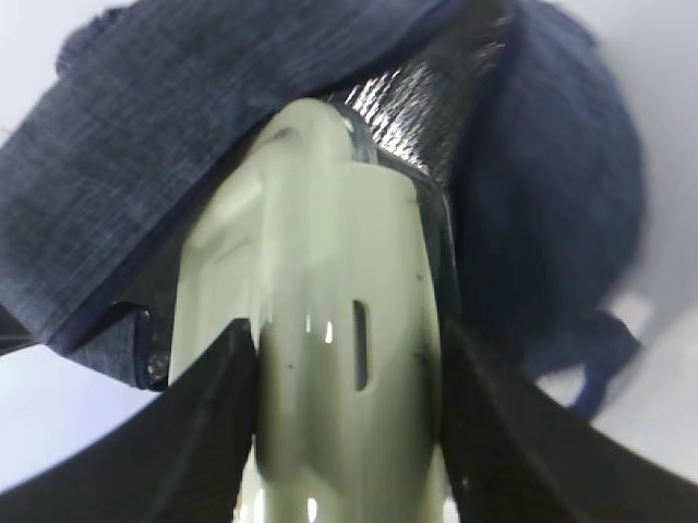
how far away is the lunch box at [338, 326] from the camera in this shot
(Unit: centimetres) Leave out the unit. 9.5
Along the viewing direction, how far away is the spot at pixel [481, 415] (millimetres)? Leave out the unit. 85
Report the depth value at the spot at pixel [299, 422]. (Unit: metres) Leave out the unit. 0.095
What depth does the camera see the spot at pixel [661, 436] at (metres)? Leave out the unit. 0.212
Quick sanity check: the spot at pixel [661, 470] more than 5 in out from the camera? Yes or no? no
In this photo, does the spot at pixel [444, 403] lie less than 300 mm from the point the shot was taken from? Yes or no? yes
